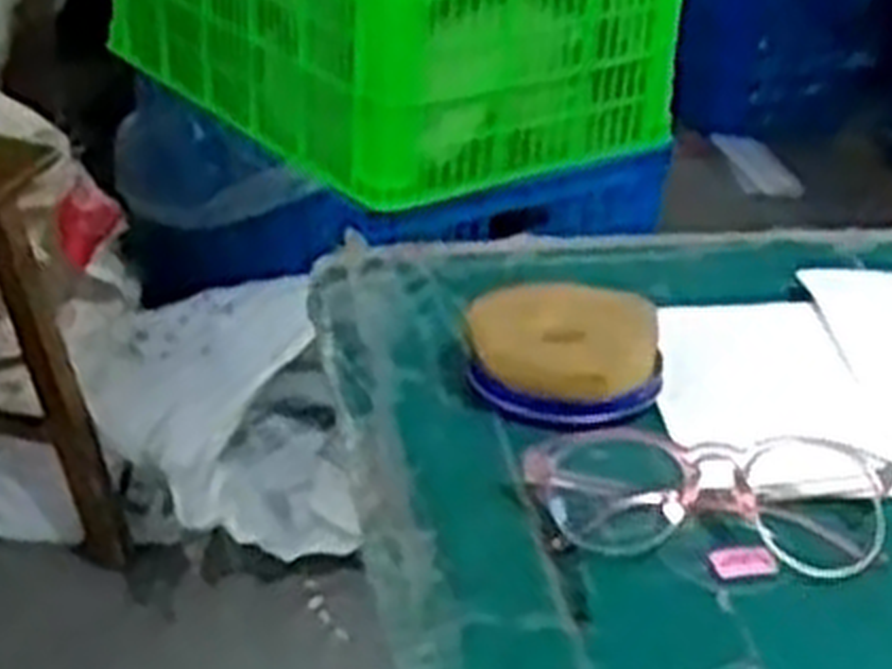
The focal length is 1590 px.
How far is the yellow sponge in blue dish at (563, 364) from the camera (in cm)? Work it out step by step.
Opposite edges: (468, 361), (662, 361)
Physical span ≈ 7.5 cm
Span in the image = 662 - 468 = 194 px
Depth = focal length × physical span / span in the image = 1590 × 7.5 / 194 = 61.5 cm
